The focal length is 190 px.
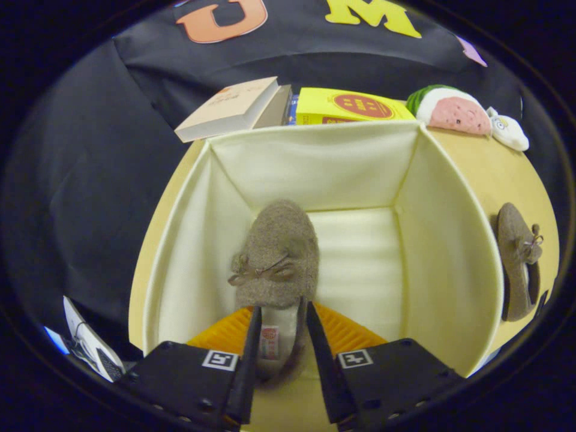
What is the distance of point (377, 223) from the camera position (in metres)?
0.227

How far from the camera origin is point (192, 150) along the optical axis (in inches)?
17.40

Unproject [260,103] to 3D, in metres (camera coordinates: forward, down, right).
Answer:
(0.308, -0.248, -0.054)

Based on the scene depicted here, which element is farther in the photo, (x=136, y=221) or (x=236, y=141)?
(x=136, y=221)

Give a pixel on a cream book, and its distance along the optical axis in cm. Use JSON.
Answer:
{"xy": [230, 108], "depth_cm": 29.2}

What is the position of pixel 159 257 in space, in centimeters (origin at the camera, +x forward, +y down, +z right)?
(9.8, 2.9, -8.0)

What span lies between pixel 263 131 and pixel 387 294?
22.5 centimetres

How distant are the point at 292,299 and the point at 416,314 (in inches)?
5.31

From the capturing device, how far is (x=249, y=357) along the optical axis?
64 mm

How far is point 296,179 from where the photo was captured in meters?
0.192

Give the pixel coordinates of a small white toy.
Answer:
[509, 132]

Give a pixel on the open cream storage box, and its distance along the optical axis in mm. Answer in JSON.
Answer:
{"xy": [451, 240], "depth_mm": 105}

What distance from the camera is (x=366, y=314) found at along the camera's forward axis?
17.2cm

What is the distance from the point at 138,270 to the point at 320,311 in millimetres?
324

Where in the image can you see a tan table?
(500,174)

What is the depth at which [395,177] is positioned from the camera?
0.180 meters

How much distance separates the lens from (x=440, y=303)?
10.3 cm

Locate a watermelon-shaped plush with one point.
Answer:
(451, 111)

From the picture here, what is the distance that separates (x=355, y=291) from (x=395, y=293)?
0.049 meters

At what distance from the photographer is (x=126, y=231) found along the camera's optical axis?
25.60 inches

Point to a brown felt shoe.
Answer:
[278, 252]

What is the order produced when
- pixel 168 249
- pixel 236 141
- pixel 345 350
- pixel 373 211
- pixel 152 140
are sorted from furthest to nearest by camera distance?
pixel 152 140 > pixel 373 211 > pixel 236 141 > pixel 168 249 > pixel 345 350

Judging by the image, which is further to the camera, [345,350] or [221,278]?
[221,278]
